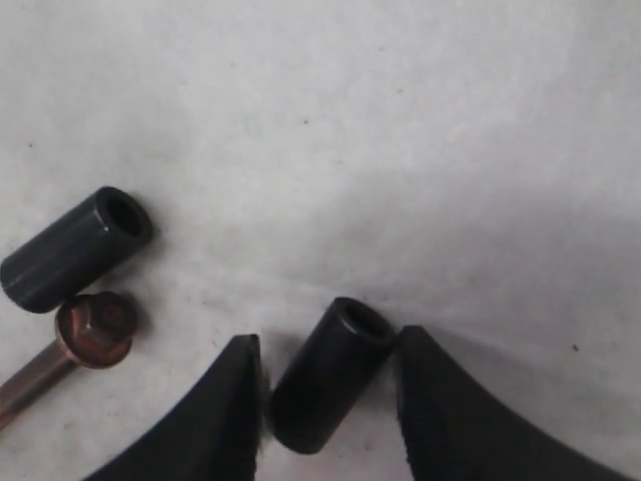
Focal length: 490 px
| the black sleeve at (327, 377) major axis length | 4 centimetres |
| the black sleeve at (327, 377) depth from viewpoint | 11 centimetres |
